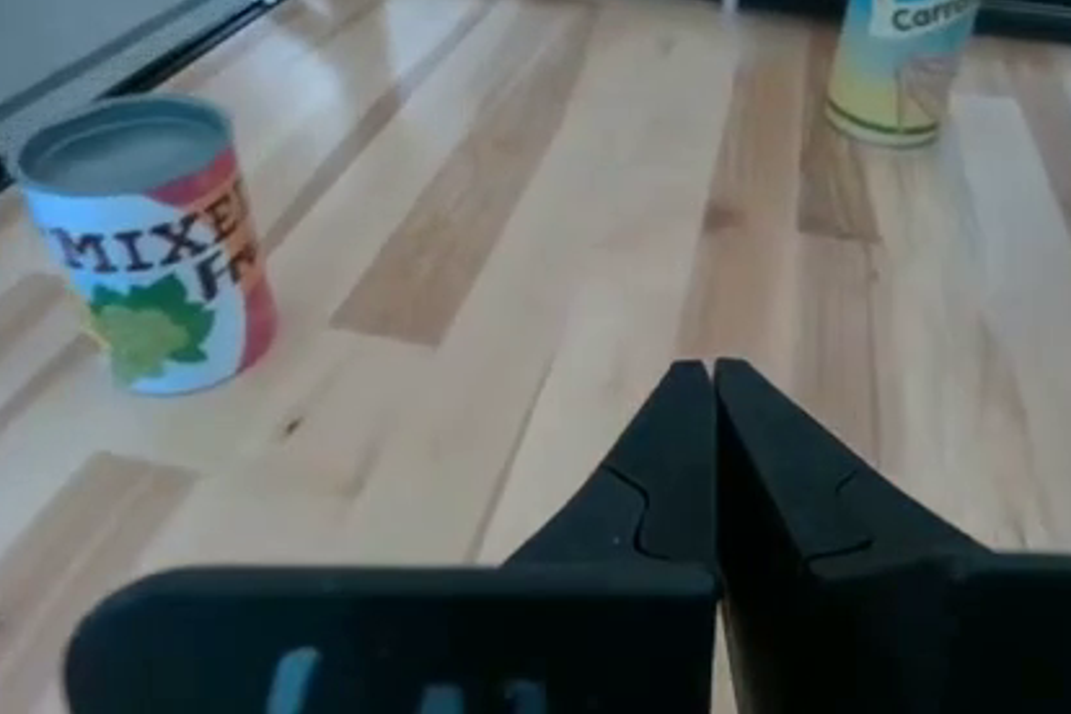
Which is the more distant of the yellow-green can at (909, 34) and the mixed-fruit can at (159, 244)?
=> The yellow-green can
Work out how long the mixed-fruit can at (159, 244) is. Use inches.
=> 4.1 inches
